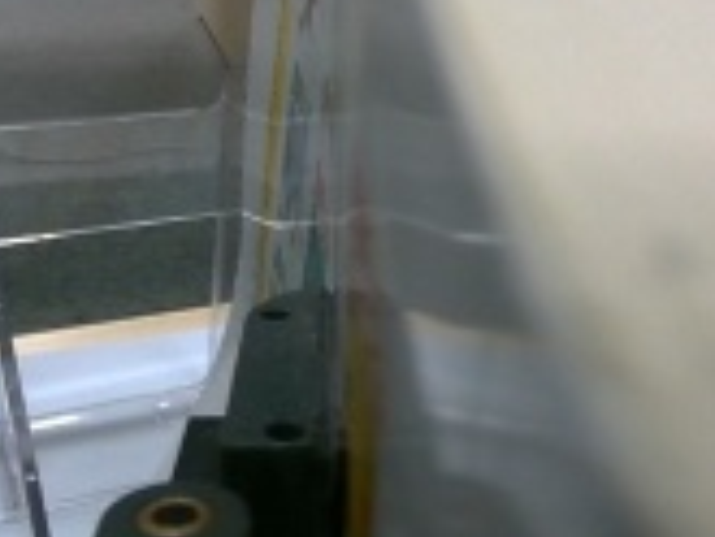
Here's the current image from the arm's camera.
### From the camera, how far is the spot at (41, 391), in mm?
about 346 mm

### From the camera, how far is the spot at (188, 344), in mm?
about 374 mm

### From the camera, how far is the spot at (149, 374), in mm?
about 360 mm

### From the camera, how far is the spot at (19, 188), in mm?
about 277 mm

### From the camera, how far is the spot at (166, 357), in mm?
about 367 mm

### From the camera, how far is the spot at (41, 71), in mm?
about 1864 mm

